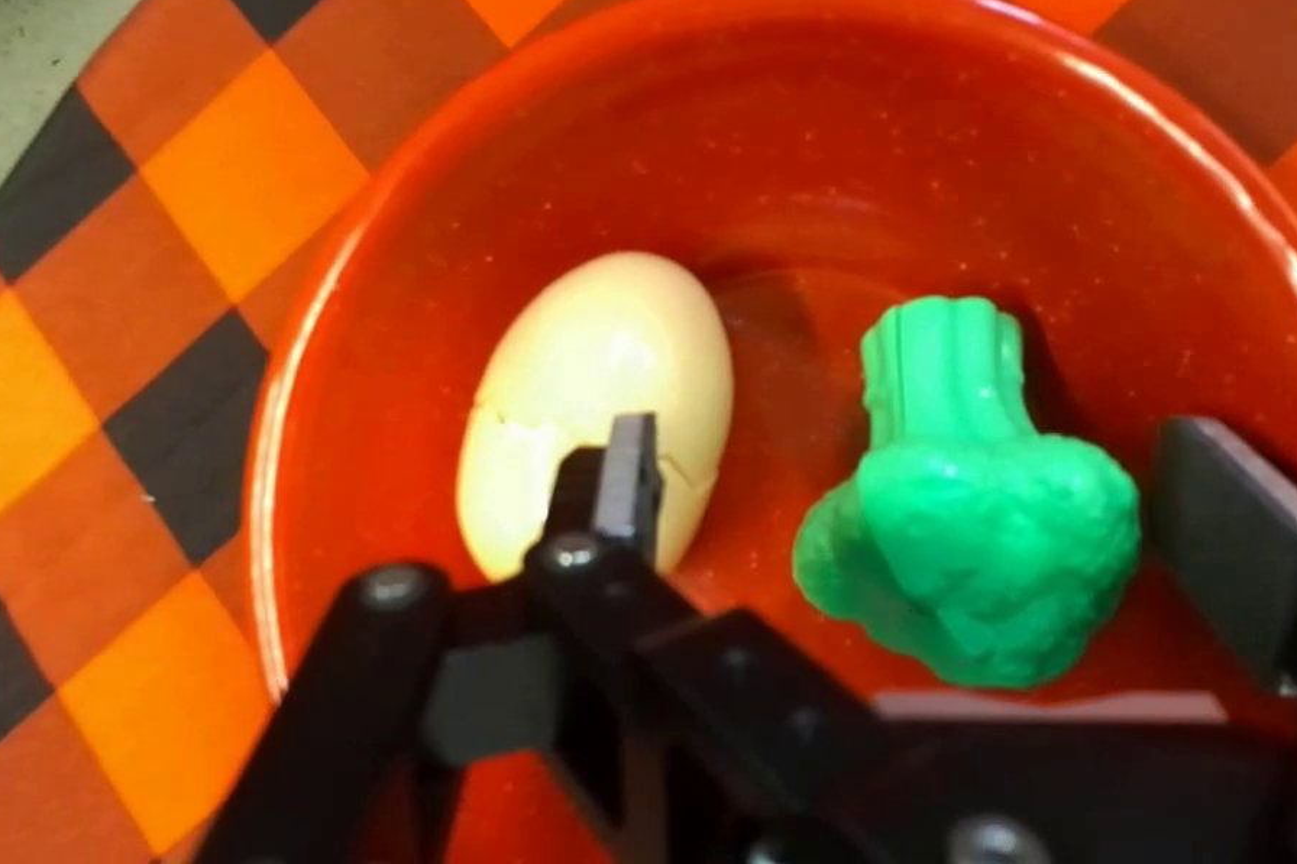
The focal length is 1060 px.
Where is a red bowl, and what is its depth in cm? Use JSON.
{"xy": [841, 135], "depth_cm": 17.4}
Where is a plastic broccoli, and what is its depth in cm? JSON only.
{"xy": [970, 547], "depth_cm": 14.2}
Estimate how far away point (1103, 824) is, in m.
0.09
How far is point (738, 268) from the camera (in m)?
0.20
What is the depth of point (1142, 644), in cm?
16.2
